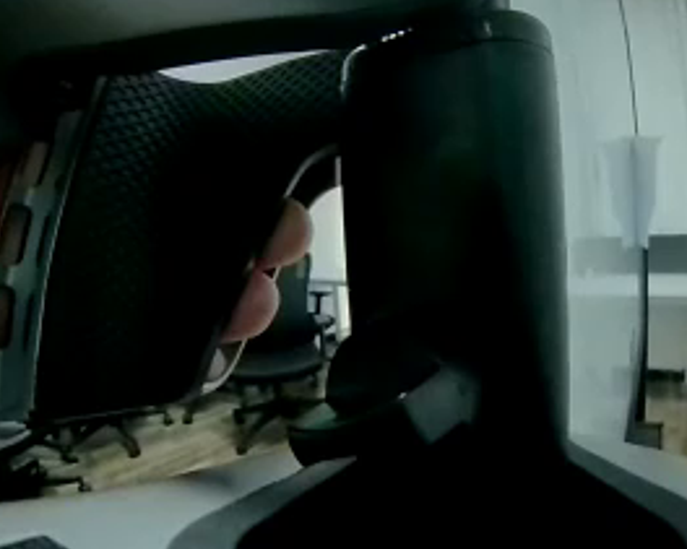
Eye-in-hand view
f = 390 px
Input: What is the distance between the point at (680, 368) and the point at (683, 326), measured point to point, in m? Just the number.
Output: 0.28
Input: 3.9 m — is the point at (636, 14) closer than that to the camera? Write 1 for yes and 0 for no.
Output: 1
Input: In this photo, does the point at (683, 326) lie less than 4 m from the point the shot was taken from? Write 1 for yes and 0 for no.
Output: 1
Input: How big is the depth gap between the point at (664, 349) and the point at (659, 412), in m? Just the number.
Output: 0.29
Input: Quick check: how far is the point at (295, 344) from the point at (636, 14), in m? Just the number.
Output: 3.04
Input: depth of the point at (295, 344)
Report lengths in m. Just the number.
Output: 2.31
